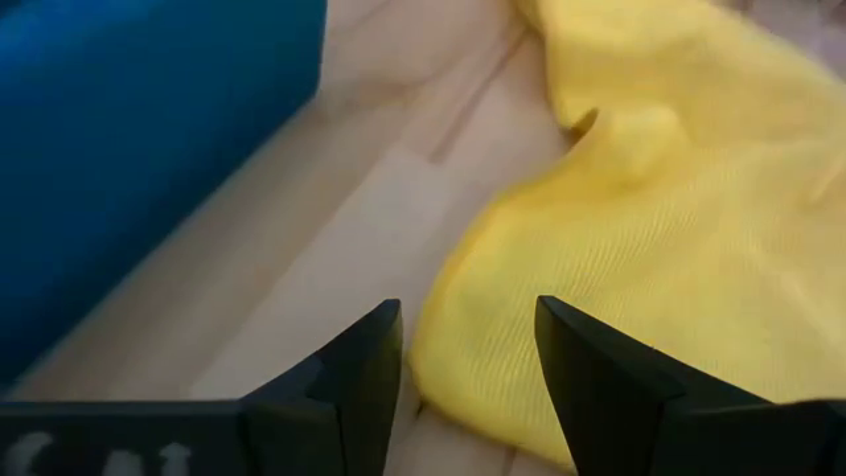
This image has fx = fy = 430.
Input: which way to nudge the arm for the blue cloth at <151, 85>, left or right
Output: left
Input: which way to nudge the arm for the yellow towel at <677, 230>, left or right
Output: right
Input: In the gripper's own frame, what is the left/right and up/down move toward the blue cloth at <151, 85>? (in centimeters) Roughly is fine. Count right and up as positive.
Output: [-8, 6]
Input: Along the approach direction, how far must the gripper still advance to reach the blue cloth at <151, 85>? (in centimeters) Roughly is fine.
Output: 1
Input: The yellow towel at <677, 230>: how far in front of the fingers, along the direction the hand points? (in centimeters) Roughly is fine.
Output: 5
